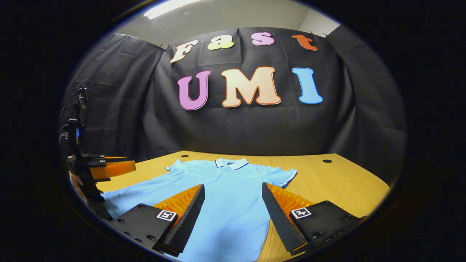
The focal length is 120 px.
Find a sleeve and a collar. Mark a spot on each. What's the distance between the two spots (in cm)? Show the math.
Sleeve: pixel (277, 177), depth ~ 37.4 cm
Collar: pixel (238, 164), depth ~ 52.9 cm
Offset across the image ~ 13.6 cm
Depth offset = 52.9 - 37.4 = 15.5 cm
Straight-line distance = sqrt(offset across the image**2 + depth offset**2) = sqrt(13.6**2 + 15.5**2) = 20.6 cm
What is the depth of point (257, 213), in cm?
19.8
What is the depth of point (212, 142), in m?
0.778
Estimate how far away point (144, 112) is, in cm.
81.3
